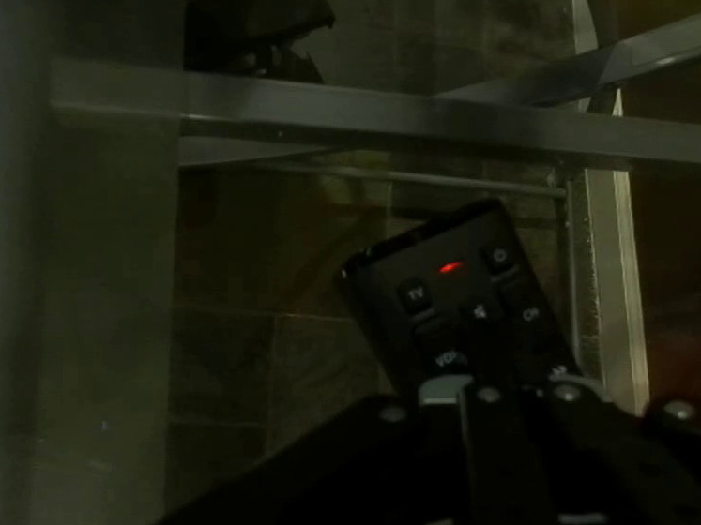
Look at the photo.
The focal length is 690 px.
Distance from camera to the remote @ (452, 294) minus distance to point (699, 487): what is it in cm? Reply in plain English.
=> From the camera, the remote @ (452, 294) is more distant than point (699, 487) by 8.0 centimetres.
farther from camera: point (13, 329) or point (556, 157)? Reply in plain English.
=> Between point (13, 329) and point (556, 157), the object deeper in the scene is point (556, 157).
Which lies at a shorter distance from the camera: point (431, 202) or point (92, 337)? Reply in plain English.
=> Checking point (431, 202) against point (92, 337), the one with less depth is point (92, 337).
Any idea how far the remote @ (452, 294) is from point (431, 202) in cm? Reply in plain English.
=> The actual distance between the remote @ (452, 294) and point (431, 202) is close to 87.5 centimetres.
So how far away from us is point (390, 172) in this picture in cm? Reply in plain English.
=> Relative to the camera, point (390, 172) sits at a depth of 101.9 centimetres.
